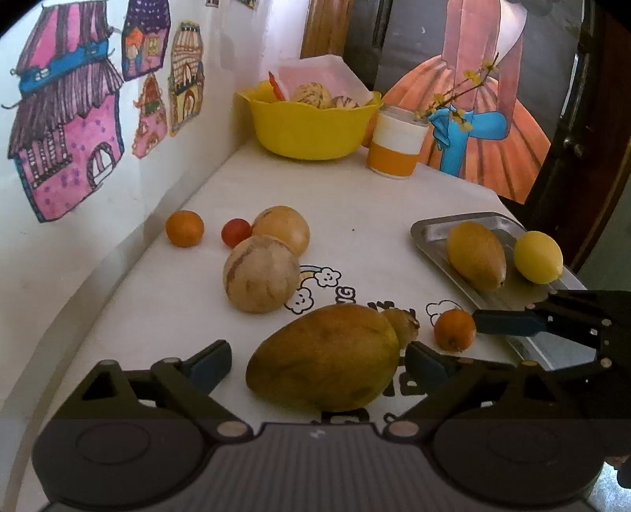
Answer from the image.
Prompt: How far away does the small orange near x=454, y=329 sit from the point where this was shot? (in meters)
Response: 0.176 m

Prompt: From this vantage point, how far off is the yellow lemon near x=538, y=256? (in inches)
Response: 9.5 in

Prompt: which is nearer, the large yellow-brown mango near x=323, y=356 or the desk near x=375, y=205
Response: the large yellow-brown mango

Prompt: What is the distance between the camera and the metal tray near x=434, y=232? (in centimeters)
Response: 30.0 cm

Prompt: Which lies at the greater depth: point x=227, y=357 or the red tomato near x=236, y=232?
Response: the red tomato near x=236, y=232

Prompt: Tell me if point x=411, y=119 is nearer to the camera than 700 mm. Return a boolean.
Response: true

